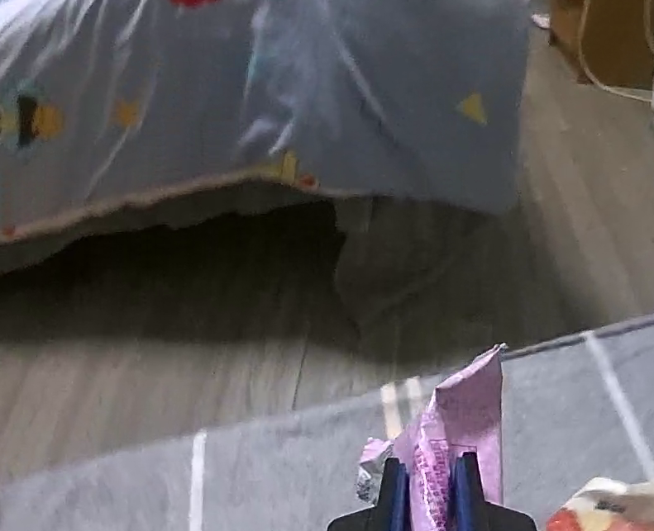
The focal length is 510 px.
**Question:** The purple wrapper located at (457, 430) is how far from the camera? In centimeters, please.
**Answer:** Looks like 12.2 cm.

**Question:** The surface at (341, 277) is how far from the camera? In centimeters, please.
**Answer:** Looks like 67.7 cm.

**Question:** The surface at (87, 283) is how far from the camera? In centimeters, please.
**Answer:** Looks like 86.3 cm.

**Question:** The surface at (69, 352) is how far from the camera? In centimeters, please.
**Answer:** Looks like 73.4 cm.

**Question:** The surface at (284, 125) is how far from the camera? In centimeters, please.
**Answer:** Looks like 51.3 cm.

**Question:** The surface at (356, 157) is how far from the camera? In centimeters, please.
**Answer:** Looks like 51.1 cm.

